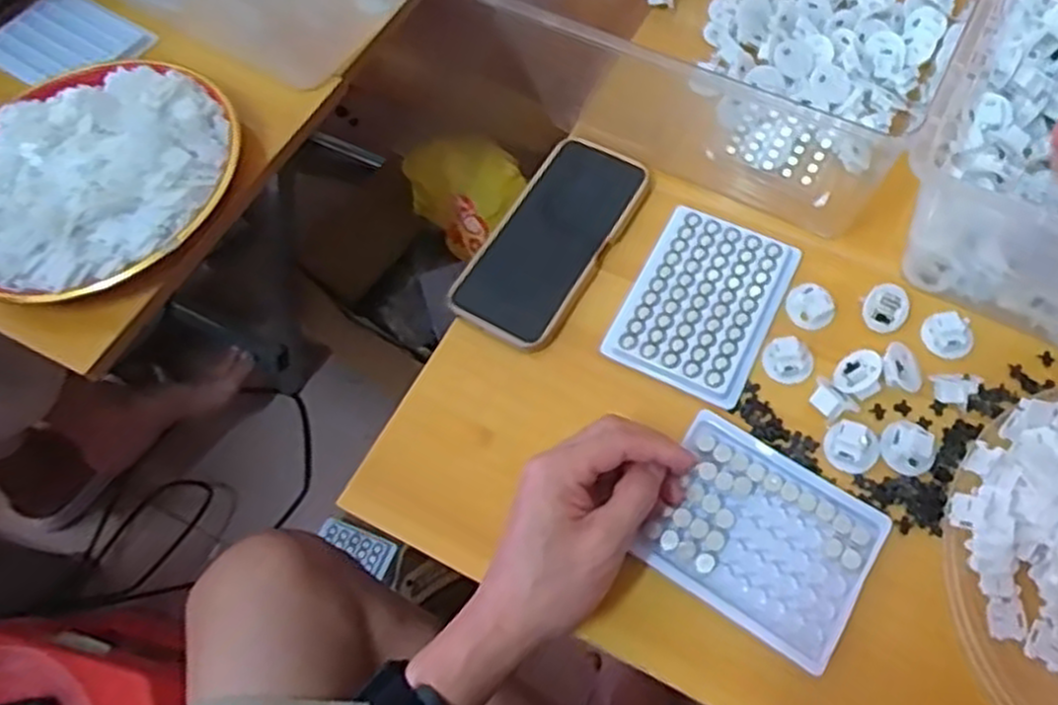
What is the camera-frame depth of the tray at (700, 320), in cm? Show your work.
Opposite edges: (732, 223), (660, 382)
Physical span across the view ≈ 12.1 cm
Apparent span = √((732 − 660)² + (382 − 223)²) = 175 px
Focal length ≈ 760 px
Distance = focal length × physical span / apparent span = 760 × 12.1 / 175 = 52.5 cm
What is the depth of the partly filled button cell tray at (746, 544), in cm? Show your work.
Opposite edges: (650, 520), (841, 636)
Physical span across the view ≈ 13.0 cm
Apparent span = √((841 − 650)² + (636 − 520)²) = 223 px
Distance = focal length × physical span / apparent span = 760 × 13.0 / 223 = 44.3 cm
